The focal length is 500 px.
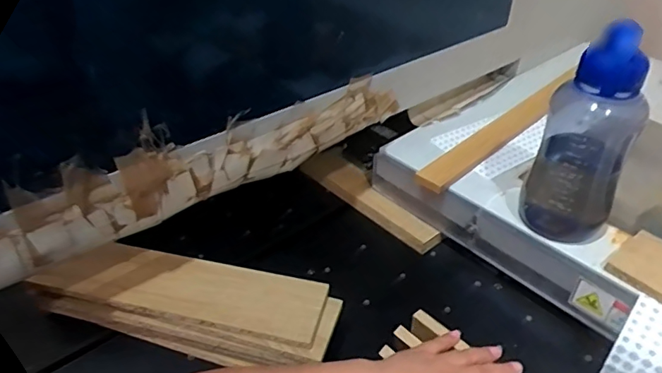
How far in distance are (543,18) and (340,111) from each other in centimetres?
54.2

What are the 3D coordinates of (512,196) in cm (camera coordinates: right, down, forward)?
(26.3, 1.4, 71.7)

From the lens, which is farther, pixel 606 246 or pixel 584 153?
pixel 606 246

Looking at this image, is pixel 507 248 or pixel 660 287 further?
pixel 507 248

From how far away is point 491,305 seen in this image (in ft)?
2.266

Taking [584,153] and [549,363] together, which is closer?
[584,153]

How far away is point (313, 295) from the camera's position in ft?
1.963

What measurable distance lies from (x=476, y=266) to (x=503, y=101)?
1.134 feet

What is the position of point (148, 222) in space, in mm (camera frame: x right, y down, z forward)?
(-203, 40, 552)

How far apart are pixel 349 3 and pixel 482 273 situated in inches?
24.52

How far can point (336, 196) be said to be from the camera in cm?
85.8

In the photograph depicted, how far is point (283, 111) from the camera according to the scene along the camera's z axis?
2.064 ft

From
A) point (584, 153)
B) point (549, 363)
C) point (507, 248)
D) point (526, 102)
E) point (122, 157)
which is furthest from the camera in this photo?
point (526, 102)

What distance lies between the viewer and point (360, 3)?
1.036 meters

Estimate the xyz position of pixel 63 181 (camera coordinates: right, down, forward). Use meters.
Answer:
(-0.256, -0.004, 0.474)

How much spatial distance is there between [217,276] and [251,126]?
192mm

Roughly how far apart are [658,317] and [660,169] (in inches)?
11.74

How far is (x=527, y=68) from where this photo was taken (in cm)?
102.4

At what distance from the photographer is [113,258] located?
62.2cm

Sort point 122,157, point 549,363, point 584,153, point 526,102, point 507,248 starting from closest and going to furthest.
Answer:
point 122,157, point 584,153, point 549,363, point 507,248, point 526,102

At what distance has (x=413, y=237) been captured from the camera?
0.774 m

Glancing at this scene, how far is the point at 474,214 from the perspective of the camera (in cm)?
70.1

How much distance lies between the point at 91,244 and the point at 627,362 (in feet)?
1.922
